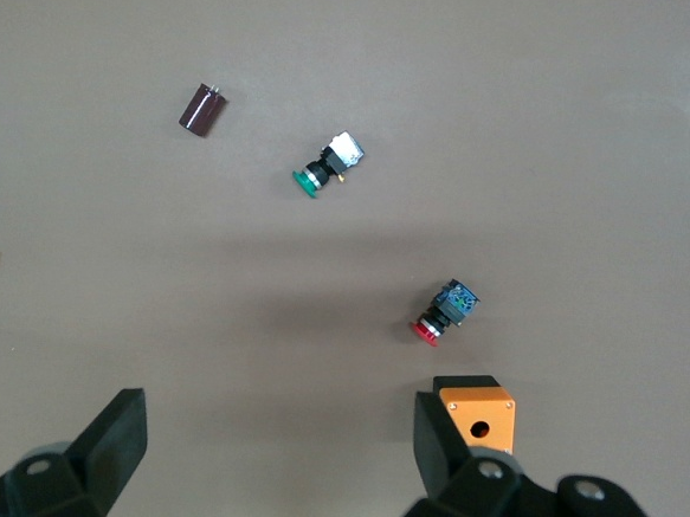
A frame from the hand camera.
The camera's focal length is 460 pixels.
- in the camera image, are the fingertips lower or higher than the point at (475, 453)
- Higher.
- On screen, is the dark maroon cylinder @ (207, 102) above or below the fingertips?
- Above.
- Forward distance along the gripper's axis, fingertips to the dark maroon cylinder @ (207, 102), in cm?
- Approx. 35.5 centimeters.
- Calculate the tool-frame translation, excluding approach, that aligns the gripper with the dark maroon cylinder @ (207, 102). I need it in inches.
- Left 4.0 inches, up 6.5 inches.
